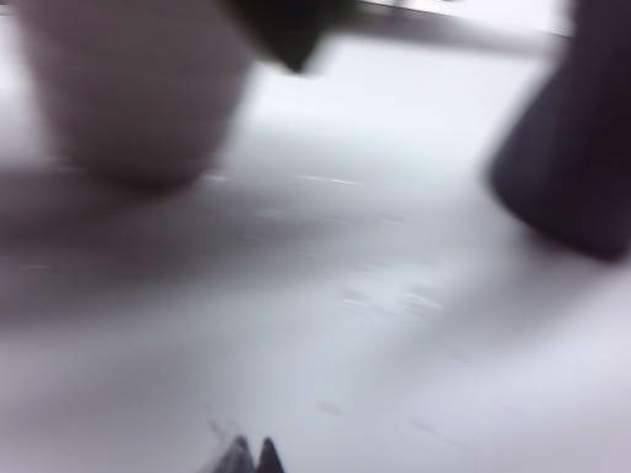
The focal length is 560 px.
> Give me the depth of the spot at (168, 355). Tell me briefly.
Depth: 24.1 cm.
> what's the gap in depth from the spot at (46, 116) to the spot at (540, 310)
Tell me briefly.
Roughly 4.6 cm farther from the camera.
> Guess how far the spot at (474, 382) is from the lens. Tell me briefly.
Estimated at 28.1 cm.
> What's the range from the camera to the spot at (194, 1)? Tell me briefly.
It's about 23.2 cm away.
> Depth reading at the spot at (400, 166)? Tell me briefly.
About 42.8 cm.
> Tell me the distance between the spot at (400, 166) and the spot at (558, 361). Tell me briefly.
About 18.2 cm.
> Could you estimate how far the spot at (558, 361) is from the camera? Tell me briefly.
31.1 cm, roughly.
